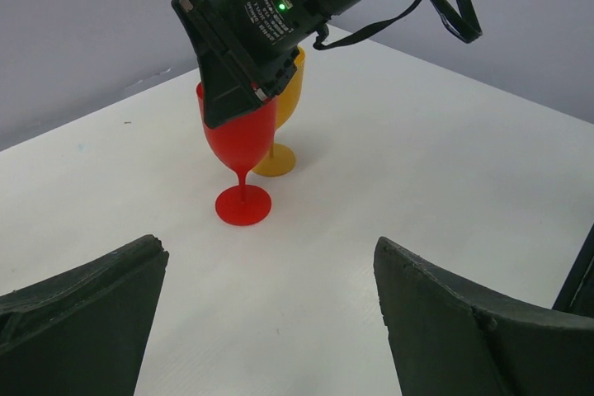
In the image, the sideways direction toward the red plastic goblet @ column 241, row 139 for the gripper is left.
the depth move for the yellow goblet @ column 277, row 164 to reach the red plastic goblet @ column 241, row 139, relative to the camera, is closer
